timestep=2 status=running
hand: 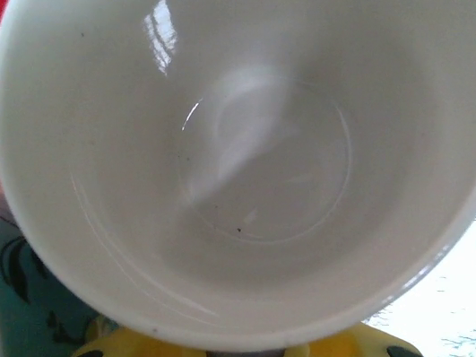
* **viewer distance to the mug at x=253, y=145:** 121 mm
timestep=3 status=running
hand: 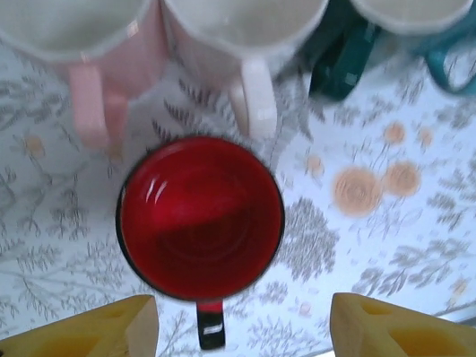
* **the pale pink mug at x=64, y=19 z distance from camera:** 221 mm
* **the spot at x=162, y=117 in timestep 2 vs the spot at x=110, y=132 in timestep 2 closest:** the spot at x=110, y=132 in timestep 2
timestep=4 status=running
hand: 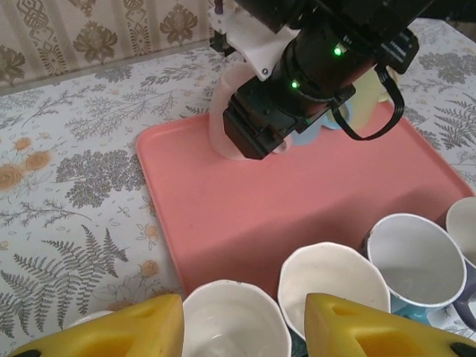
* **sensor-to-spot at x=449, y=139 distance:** 511 mm
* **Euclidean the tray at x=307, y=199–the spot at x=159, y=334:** 374 mm
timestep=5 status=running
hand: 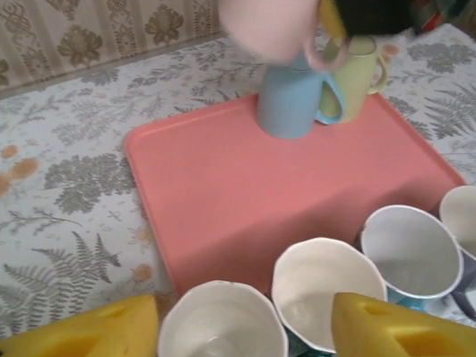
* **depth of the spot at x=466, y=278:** 318 mm
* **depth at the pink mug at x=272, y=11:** 252 mm
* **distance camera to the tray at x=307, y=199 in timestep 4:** 430 mm
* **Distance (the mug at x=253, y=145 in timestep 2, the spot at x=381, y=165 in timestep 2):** 46 mm
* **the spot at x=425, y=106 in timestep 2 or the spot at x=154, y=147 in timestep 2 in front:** the spot at x=425, y=106 in timestep 2
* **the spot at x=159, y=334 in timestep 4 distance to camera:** 70 mm
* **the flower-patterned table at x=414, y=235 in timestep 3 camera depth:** 282 mm
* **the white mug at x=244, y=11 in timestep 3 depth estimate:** 258 mm
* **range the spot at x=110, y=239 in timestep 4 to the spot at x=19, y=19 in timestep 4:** 346 mm
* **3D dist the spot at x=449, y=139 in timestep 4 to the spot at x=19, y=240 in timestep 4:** 581 mm
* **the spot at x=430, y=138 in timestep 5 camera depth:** 498 mm
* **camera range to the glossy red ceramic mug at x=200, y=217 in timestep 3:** 259 mm
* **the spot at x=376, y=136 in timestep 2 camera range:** 94 mm
